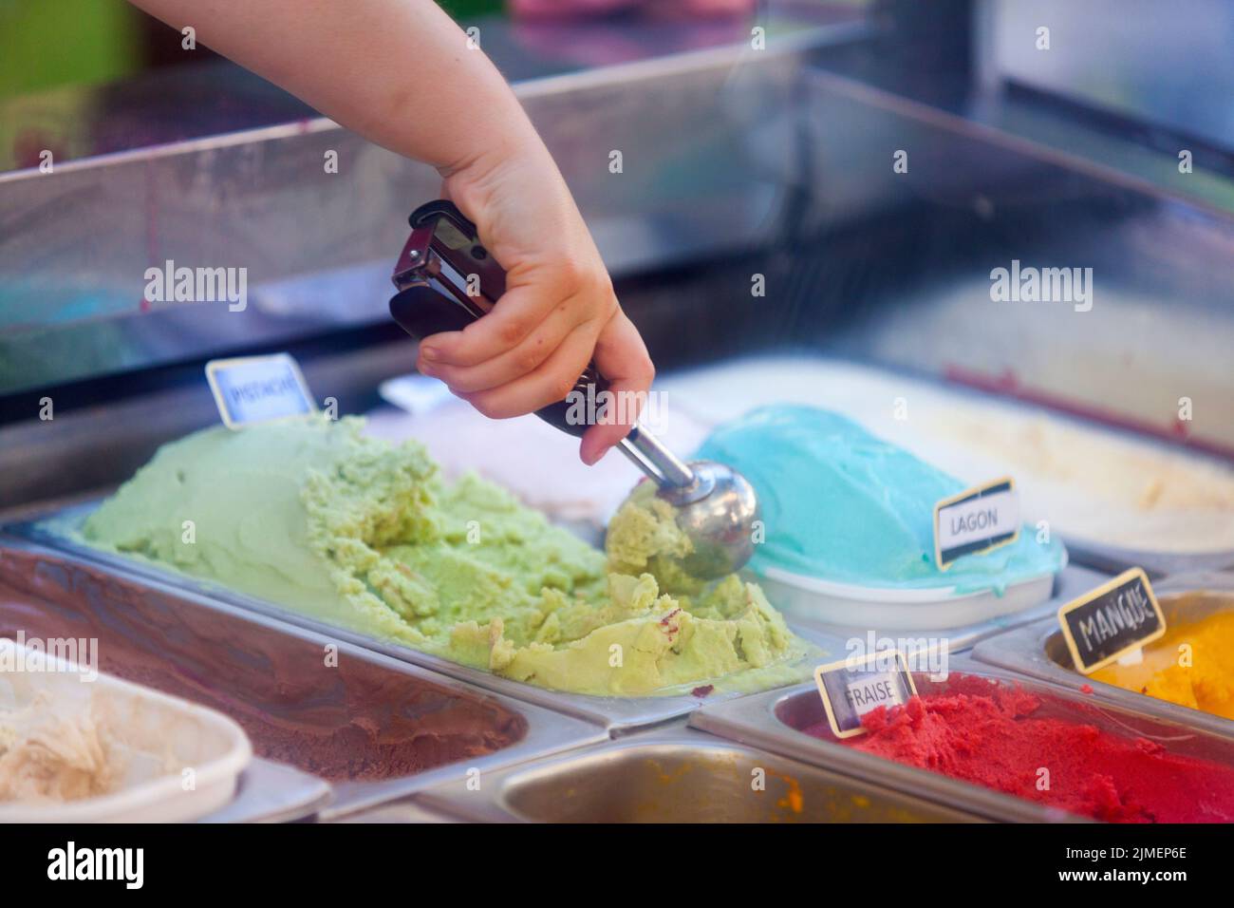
Depth of the green pistachio ice cream at <439, 561> from the viewer? [cm] 103.9 centimetres
Does the ice cream scoop at <472, 293> appear closer to the camera than the label holder at <1098, 595> in this picture? Write 1 for yes and 0 for no. 1
Find the real distance, not the image one, between the label holder at <1098, 595> and the blue ice cream at <859, 505>. [cm] 11.8 centimetres
Compare the depth of the spot at pixel <1069, 703> and the spot at pixel <1225, 358>. Which is farther? the spot at pixel <1225, 358>
Tell me if the blue ice cream at <859, 505> is beyond 50 centimetres from the camera. Write 1 for yes and 0 for no. 1
Check: the spot at pixel <368, 246> nearer than 59 centimetres to camera? Write 1 for yes and 0 for no. 0
If you stretched a string from the ice cream scoop at <472, 293> straight to the green pistachio ice cream at <439, 561>, how long would it be? [cm] 20.3 centimetres
Measure the straight-line distance from the spot at pixel <1069, 703> to the spot at pixel <368, 246>. [cm] 45.5 centimetres
